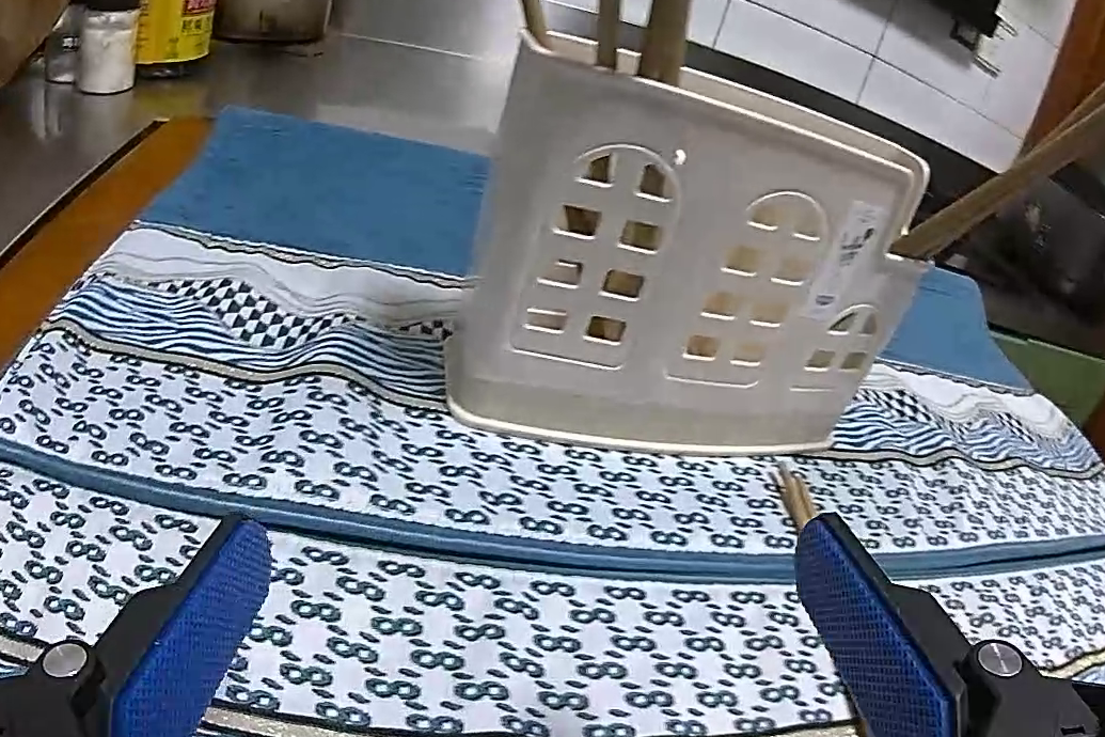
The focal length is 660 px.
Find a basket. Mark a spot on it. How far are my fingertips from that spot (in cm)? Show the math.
Where the fingertips would meet: pixel (531, 505), depth ≈ 13.1 cm
Basket: pixel (688, 277), depth ≈ 22.5 cm
Forward = object depth − fingertip depth = 22.5 − 13.1 = 9.4 cm
Right of the fingertips ≈ 5.5 cm
Down from the fingertips ≈ -5.5 cm
Distance = √(forward² + right² + down²) = √(9.4² + 5.5² + (-5.5)²) = 12.2 cm
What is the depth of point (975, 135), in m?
1.16
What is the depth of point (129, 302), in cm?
25.4
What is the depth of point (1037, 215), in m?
0.92
